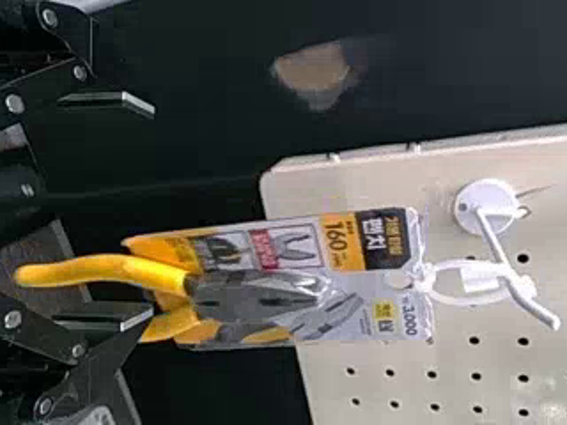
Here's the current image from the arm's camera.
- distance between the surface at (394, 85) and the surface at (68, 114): 29.3 centimetres
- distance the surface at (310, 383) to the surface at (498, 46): 27.2 centimetres
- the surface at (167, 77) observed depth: 31.6 centimetres
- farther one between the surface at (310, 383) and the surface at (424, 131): the surface at (310, 383)
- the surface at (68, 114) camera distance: 36.6 centimetres
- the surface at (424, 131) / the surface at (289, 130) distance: 9.9 centimetres
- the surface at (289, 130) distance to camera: 29.2 centimetres
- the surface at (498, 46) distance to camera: 22.4 centimetres
